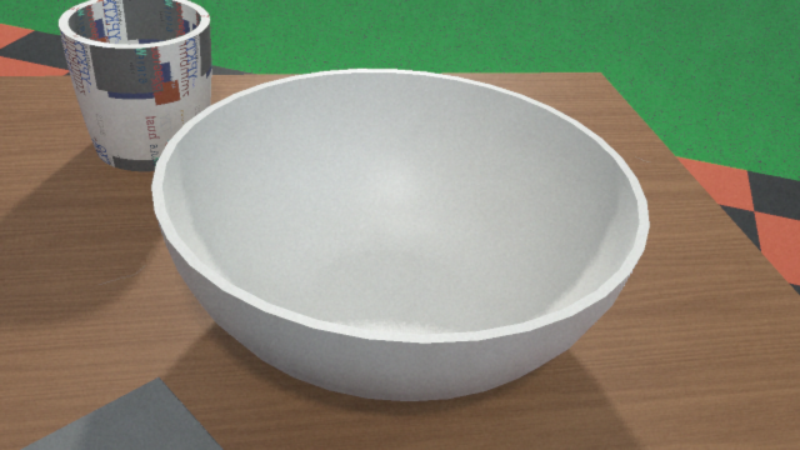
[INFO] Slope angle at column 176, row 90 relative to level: 86 degrees
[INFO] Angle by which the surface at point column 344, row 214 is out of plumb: 52 degrees
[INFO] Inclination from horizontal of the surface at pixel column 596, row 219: 70 degrees
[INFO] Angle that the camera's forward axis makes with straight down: 54 degrees
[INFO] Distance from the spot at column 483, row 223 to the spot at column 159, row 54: 14.7 centimetres
